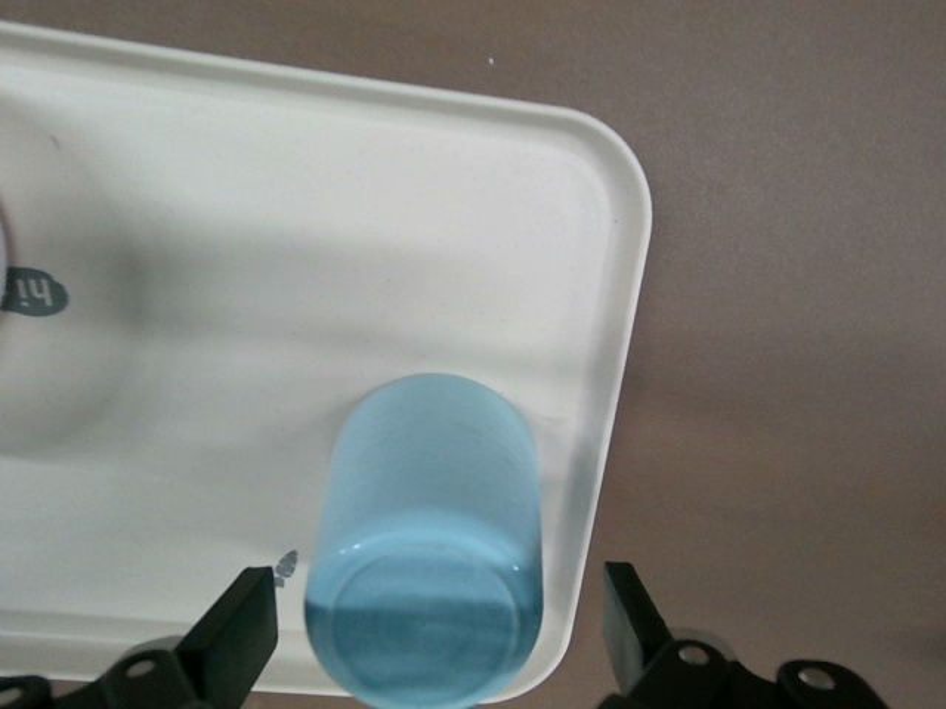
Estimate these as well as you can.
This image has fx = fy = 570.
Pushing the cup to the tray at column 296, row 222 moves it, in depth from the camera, farther
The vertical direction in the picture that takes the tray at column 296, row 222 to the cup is down.
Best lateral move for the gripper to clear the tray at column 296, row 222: right.
